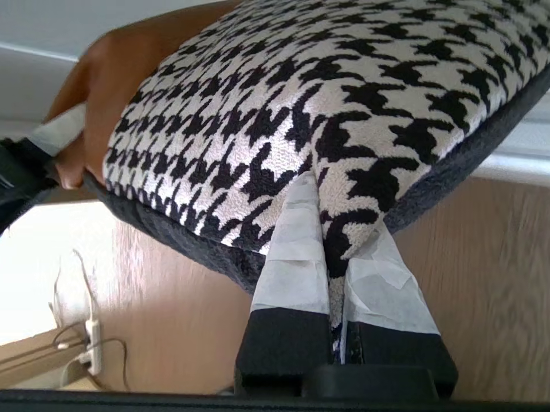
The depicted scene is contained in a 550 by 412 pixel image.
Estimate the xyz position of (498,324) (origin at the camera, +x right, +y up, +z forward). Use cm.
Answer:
(30.3, -16.2, 48.3)

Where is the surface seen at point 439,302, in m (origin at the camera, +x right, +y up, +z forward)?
(0.246, -0.145, 0.537)

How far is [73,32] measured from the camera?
48.6 cm

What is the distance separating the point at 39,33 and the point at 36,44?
0.014 metres

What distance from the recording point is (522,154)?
0.394m

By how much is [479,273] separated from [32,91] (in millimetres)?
643

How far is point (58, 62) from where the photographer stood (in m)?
0.495

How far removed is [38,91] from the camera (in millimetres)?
489

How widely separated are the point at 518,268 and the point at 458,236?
84 mm

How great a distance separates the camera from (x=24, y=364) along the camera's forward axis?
5.015ft

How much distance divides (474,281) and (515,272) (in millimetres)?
54

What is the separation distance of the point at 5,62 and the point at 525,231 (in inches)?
26.81

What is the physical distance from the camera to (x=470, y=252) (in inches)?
19.82

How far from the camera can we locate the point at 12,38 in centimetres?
45.2

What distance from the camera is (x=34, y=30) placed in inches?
18.05

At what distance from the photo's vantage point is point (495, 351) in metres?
0.486

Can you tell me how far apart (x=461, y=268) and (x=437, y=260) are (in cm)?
3.5

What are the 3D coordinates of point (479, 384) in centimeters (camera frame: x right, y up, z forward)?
(28.9, -25.3, 50.2)
